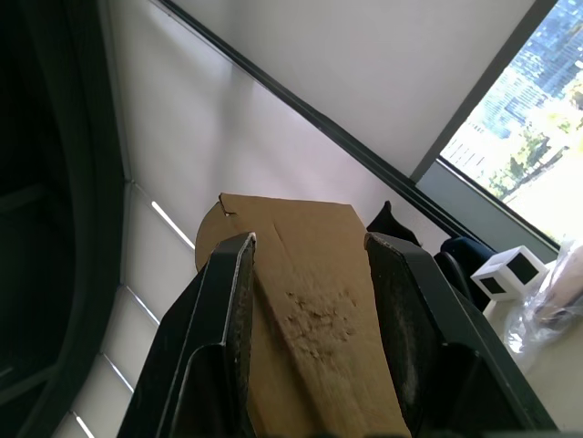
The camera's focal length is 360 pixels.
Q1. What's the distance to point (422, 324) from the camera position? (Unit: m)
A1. About 0.066m from the camera.

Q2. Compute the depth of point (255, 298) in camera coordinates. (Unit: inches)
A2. Its depth is about 4.4in.

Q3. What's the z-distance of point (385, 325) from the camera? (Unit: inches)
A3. That's 3.3in.

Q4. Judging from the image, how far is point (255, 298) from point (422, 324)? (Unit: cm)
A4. roughly 5.7cm

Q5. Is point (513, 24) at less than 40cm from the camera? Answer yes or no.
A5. No

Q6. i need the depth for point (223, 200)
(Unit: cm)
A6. It's about 13.3cm away.

